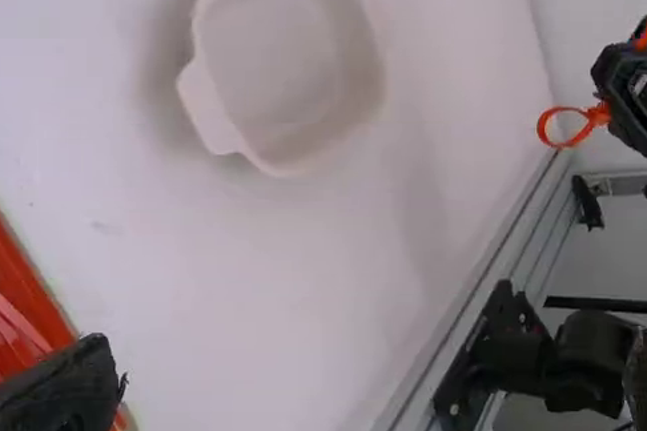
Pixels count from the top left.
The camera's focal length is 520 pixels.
In the gripper's forward direction, the gap from the tips to the dish seen at (281, 67) measures 344 mm.
The side-to-side move that centers the gripper on the dish seen at (281, 67) is 72 mm to the left.
